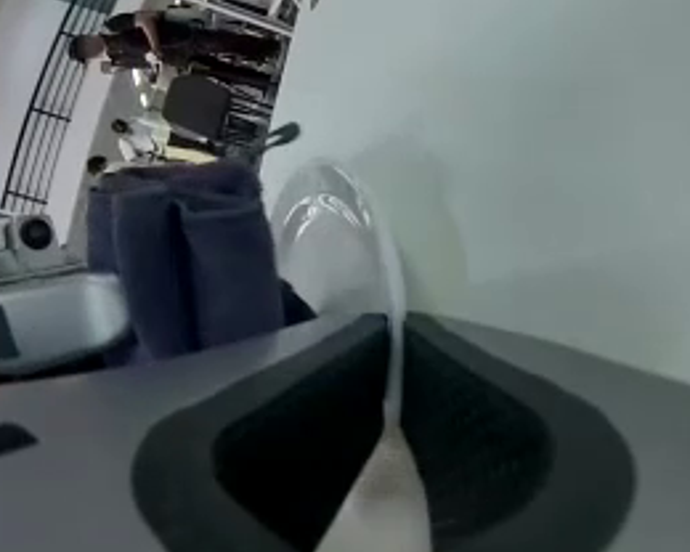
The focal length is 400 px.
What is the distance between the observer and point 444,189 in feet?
0.51

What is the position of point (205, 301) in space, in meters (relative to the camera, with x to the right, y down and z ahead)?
(-0.043, 0.009, 0.128)

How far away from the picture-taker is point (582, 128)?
0.10m

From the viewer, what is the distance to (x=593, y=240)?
9.6 centimetres

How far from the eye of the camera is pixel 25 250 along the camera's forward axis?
0.626ft

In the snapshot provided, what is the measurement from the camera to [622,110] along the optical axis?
8.4 cm

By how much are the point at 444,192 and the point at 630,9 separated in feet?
0.31

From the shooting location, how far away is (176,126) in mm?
2485

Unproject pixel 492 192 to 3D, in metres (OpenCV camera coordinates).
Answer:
(0.051, -0.027, 0.131)

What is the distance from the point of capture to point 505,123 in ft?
0.41

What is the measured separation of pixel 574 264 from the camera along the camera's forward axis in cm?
10.2

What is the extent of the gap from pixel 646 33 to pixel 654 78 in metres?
0.01

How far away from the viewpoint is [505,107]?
0.12 m

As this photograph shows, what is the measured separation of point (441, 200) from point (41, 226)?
0.21 m

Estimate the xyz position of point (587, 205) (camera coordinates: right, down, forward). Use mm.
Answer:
(65, -15, 97)
